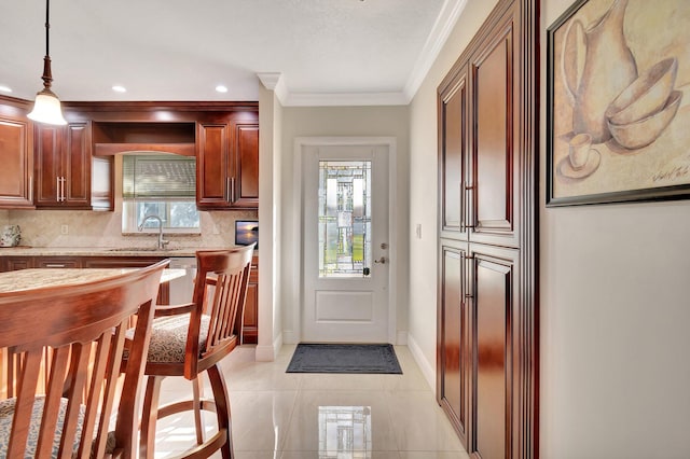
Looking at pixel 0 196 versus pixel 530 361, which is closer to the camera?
pixel 530 361

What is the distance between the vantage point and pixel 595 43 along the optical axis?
99 cm

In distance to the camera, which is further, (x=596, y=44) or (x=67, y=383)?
(x=67, y=383)

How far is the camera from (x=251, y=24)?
7.92 feet

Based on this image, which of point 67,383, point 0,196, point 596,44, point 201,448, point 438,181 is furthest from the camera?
point 0,196

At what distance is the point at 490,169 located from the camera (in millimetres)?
1664

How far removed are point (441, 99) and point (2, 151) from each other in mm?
4217

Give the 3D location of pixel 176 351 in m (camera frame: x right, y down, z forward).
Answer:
(-0.68, 0.50, 1.47)

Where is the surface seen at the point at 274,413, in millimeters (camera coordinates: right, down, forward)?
(-462, 1204, 2377)

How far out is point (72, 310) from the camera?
0.63 m

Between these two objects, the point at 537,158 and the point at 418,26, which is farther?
the point at 418,26

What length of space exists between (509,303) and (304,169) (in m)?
2.72

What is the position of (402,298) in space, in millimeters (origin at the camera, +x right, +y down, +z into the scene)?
(598, 721, 3764)

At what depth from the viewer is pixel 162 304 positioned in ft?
11.5

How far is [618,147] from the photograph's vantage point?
2.98 ft

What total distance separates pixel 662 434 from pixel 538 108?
1.00 m

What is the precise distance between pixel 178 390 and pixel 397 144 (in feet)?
9.55

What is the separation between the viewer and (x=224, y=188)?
3758 millimetres

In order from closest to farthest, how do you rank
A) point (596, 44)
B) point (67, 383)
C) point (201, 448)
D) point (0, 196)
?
point (596, 44) < point (67, 383) < point (201, 448) < point (0, 196)

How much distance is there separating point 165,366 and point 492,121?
174 cm

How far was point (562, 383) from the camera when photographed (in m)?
1.16

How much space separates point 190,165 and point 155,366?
3107mm

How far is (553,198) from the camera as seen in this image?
120 centimetres
